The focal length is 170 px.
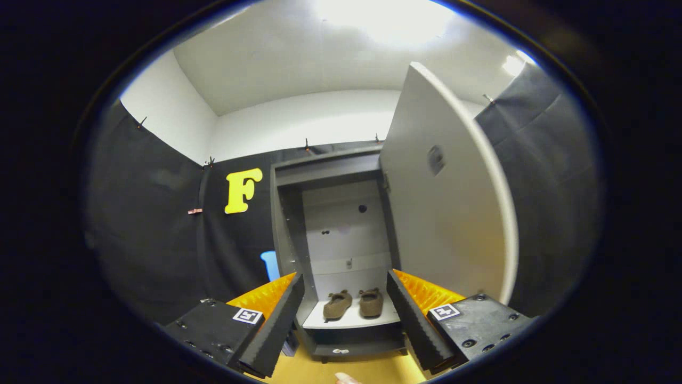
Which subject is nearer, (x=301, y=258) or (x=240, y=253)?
(x=301, y=258)

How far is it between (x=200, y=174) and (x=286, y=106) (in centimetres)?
101.6

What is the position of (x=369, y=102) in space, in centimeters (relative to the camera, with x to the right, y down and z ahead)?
(22.2, -99.0, 133.5)

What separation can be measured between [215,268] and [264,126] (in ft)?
4.274

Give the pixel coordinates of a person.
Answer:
(346, 378)

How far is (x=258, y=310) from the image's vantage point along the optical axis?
0.250 feet

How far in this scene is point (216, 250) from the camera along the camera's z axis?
2.651 ft

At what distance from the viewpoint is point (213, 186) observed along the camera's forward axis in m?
0.981

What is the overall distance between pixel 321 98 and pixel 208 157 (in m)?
1.219

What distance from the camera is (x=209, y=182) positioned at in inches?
39.11

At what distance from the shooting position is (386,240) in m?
0.708

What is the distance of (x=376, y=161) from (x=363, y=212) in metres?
0.308

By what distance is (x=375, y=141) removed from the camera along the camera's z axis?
3.467ft

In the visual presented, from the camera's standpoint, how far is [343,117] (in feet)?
4.141

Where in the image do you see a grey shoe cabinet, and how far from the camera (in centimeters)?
(341, 234), 73.1 centimeters

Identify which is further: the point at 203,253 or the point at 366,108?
the point at 366,108

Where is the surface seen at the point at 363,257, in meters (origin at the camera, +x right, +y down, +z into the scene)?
(0.078, 0.283, 0.700)

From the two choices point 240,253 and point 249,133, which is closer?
point 240,253

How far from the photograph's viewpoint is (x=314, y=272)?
0.695 metres
